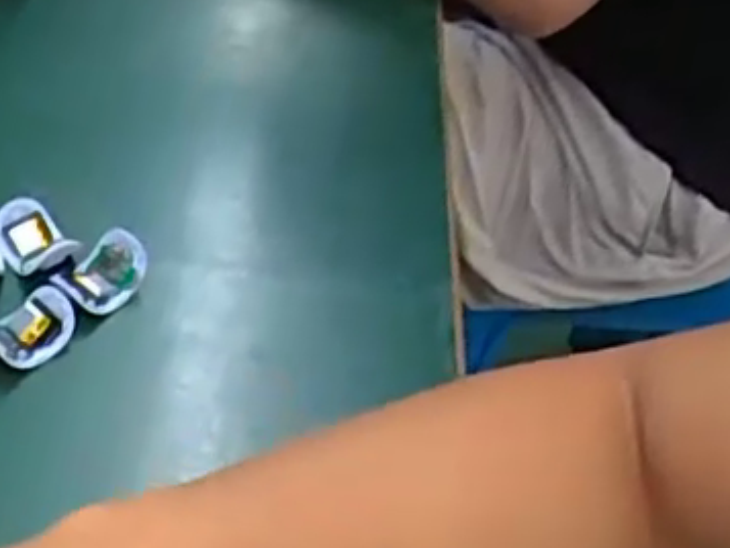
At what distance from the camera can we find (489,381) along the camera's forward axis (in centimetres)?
44.4

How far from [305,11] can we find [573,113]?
230 mm

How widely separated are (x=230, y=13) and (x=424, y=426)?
0.40 m

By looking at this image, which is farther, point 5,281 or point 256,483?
point 5,281

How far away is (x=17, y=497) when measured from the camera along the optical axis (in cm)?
45.7

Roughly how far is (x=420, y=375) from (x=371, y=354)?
0.02 m

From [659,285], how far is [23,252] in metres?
0.54

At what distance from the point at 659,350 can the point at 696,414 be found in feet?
0.10

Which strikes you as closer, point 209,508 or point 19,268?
point 209,508

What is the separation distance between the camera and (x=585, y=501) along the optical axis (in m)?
0.42

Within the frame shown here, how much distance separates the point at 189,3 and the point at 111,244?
25.8cm

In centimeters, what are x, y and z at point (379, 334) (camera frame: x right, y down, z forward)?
(0.5, 2.7, 54.2)

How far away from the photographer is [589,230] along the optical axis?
887 millimetres

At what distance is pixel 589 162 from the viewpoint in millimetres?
858

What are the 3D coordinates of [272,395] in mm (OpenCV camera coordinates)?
(-41, 53, 508)

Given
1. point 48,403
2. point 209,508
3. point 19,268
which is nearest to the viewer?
point 209,508

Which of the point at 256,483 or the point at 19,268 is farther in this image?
the point at 19,268

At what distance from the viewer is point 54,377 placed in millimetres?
490

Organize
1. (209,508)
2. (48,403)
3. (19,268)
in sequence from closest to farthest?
(209,508) → (48,403) → (19,268)

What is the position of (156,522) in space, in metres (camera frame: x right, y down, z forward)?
(-0.065, 0.078, 0.358)

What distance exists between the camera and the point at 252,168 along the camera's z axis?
0.61m

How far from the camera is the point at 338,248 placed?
577mm

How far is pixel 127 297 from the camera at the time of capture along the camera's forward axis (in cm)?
52.6
